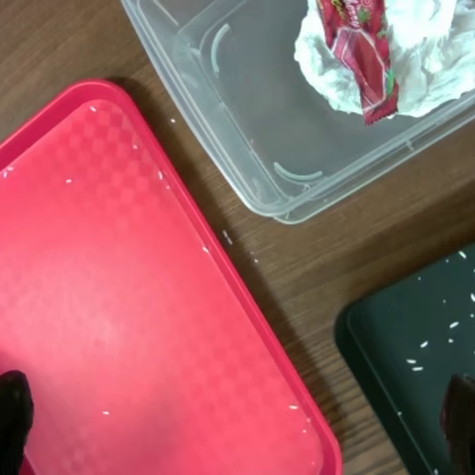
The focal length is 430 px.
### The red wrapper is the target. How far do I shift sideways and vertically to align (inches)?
right: 3.4, up: 3.2

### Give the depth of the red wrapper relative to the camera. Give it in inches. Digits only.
11.6

